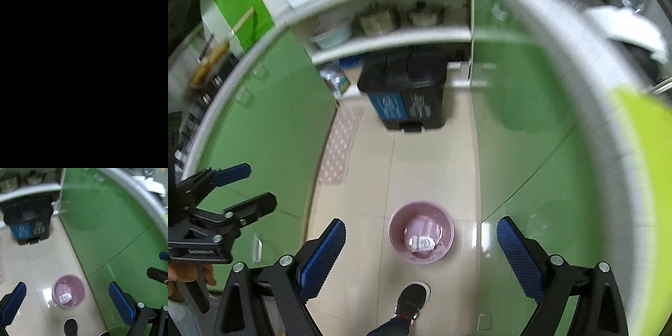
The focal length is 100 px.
Estimate the distance between the camera and the white crumpled packet located at (65, 297).
Looks like 70.8 cm.
Straight-line distance, point (132, 240) to the black two-compartment pedal bin located at (28, 222)?
About 71.0 cm, straight-line.
What's the distance to the black two-compartment pedal bin located at (28, 222) from the camera position?
It's 67.7 cm away.
I need the depth offset of point (90, 316) relative to point (59, 335), please.
That's about 15.5 cm.
Depth reading at point (104, 198)?
Roughly 44.0 cm.
which is deeper point (132, 240) or point (0, 296)
I think point (0, 296).
Along the viewing direction, how far away is point (112, 198)?
39.3 cm or so.
